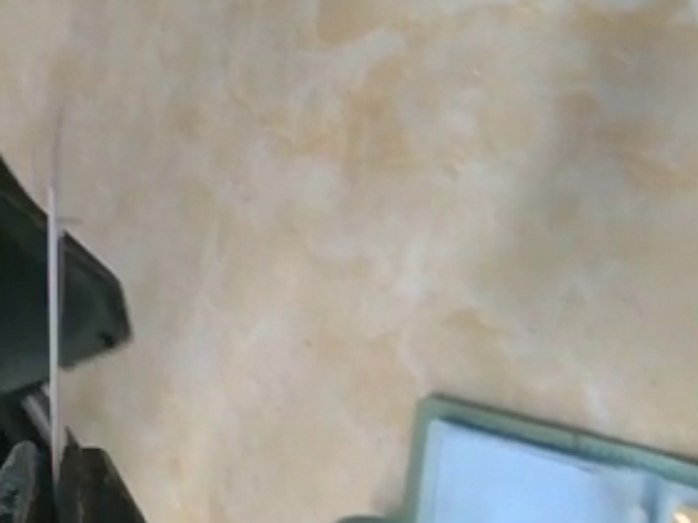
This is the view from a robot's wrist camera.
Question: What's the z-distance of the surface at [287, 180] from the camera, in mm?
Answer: Estimated at 404 millimetres.

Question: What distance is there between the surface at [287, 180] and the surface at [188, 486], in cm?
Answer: The distance is about 13.5 centimetres.

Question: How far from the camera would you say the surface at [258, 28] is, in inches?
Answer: I'd say 16.6 inches.

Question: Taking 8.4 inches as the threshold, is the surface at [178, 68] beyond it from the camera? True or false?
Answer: True

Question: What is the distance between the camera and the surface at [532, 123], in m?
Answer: Approximately 0.326 metres.

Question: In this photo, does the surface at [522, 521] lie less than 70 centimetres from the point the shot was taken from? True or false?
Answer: True

